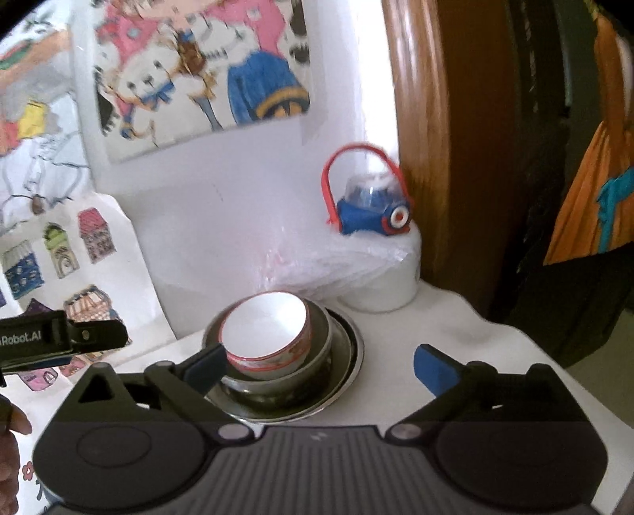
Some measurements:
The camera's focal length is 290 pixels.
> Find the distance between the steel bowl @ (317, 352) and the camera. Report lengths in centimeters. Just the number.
24.9
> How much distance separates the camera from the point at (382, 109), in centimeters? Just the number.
35.0
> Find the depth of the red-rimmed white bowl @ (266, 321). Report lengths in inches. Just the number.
10.6
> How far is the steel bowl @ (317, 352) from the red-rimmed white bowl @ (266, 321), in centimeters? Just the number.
5.7
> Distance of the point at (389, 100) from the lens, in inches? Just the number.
13.0
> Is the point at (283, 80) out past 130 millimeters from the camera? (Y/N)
Y
